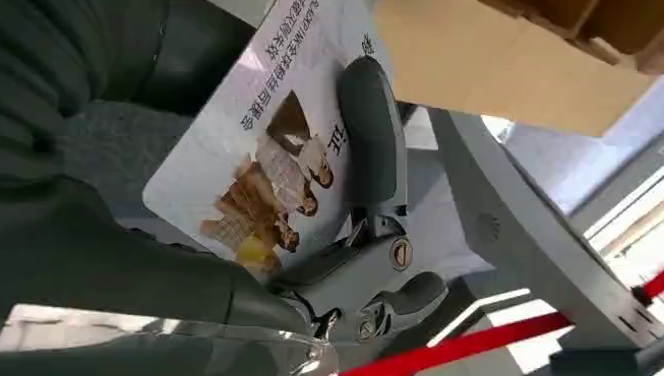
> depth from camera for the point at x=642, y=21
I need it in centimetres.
~18.6 cm.
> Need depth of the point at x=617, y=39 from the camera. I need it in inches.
~7.7 in.
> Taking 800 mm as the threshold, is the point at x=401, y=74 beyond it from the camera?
No.
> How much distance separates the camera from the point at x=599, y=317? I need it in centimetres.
~105.2 cm.
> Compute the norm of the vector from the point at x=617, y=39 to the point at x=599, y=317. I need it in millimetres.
~1085 mm.
